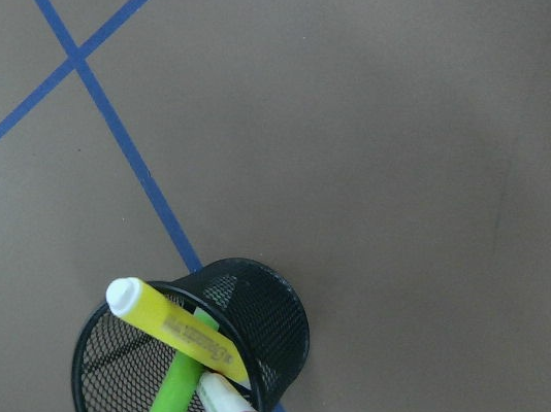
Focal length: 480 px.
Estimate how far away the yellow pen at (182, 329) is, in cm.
19.5
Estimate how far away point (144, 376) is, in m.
0.250
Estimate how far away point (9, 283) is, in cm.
35.8
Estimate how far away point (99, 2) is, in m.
0.332
